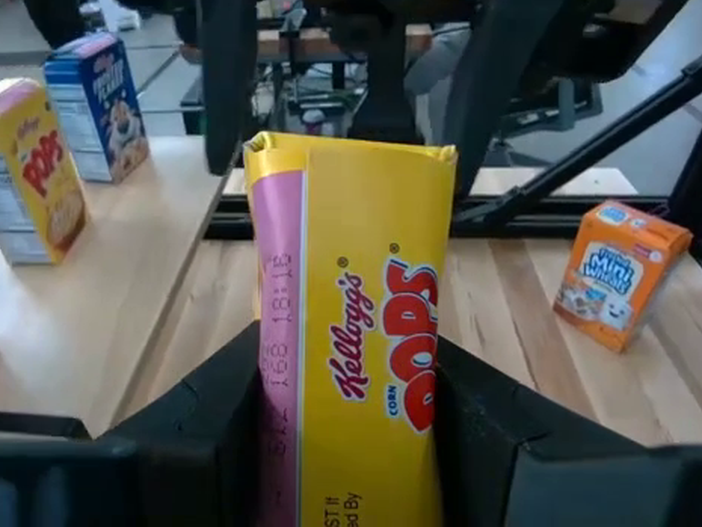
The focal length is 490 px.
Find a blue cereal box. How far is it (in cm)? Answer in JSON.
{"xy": [86, 68], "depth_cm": 42.3}
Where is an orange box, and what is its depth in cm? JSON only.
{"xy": [630, 245], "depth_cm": 41.7}
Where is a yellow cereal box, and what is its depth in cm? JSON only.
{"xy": [2, 133], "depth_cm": 32.4}
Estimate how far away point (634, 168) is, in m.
2.018
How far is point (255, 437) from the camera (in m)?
0.080
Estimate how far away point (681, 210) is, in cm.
57.0
